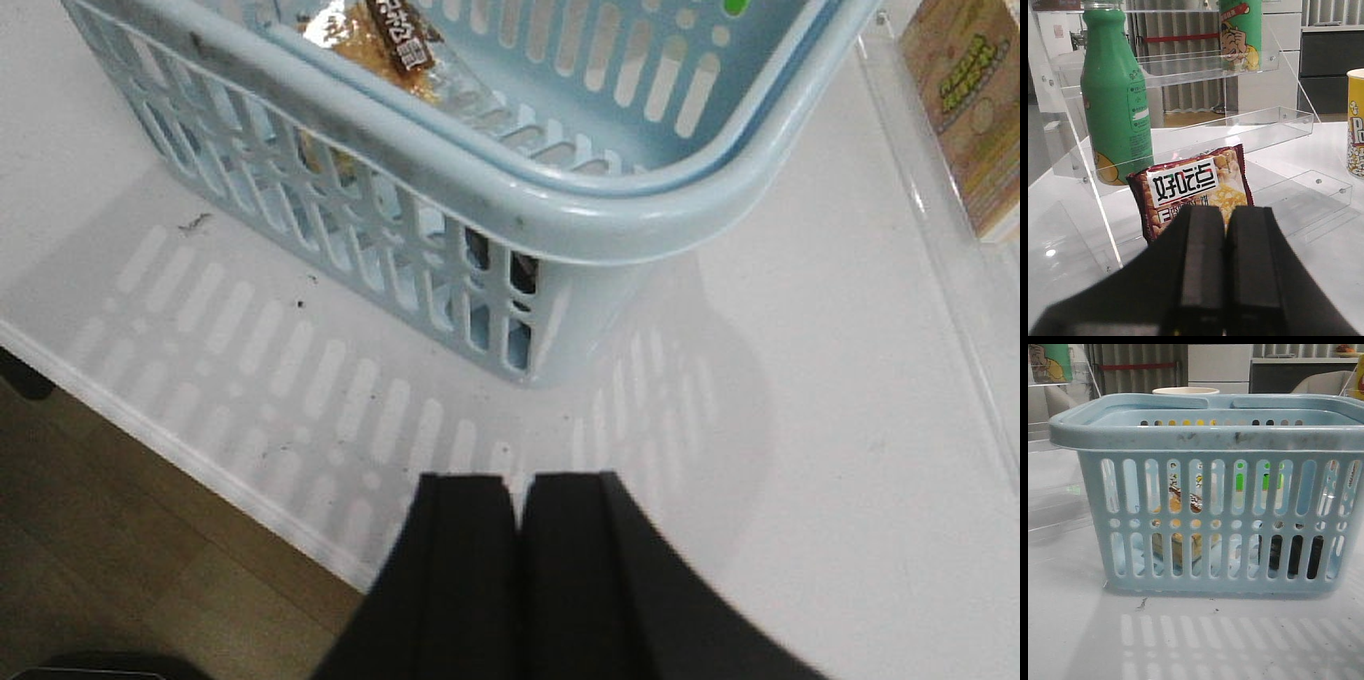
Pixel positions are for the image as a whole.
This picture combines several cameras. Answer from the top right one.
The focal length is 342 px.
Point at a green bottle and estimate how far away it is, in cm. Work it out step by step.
Location: (1115, 91)
Edge pixels: (1082, 95), (1145, 87)
Apparent size = sqrt((1145 - 1082)^2 + (95 - 87)^2) = 64 px
Real size ≈ 6.3 cm
Distance from the camera = focal length * real size / apparent size = 342 * 6.3 / 64 = 33.7 cm
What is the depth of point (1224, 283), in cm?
7.9
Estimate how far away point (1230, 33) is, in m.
0.518
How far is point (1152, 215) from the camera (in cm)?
34.7
